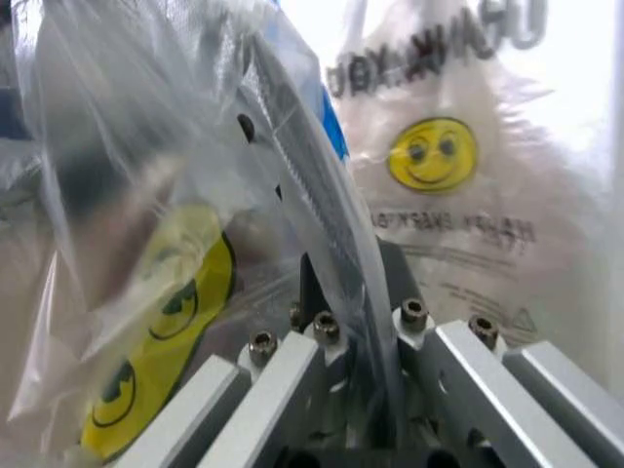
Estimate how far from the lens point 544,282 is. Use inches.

Depth: 10.8 inches.

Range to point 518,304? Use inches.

Depth: 12.0 inches.

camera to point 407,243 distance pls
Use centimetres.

About 39.5 centimetres from the camera.

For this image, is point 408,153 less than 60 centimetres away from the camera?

yes

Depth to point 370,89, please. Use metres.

I'd say 0.382 metres.

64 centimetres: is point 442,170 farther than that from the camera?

no

